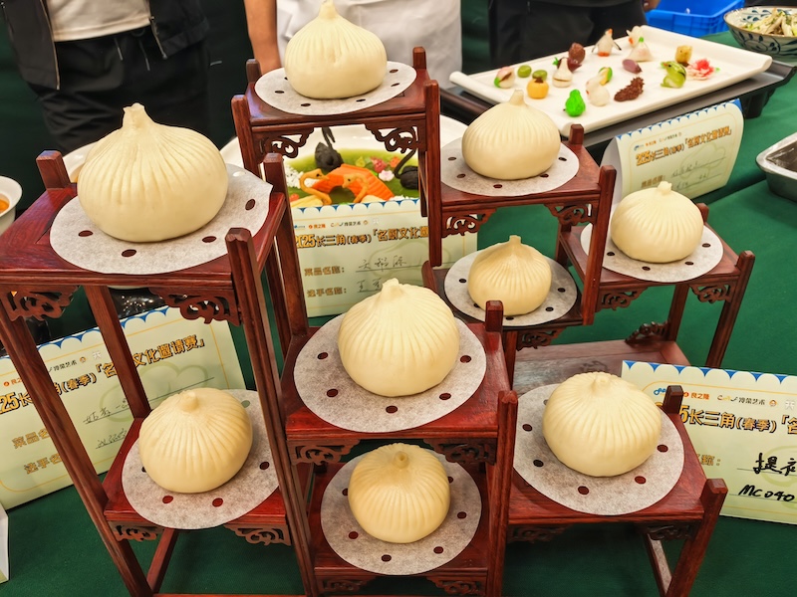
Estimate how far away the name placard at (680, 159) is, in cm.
88.2
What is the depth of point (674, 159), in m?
0.853
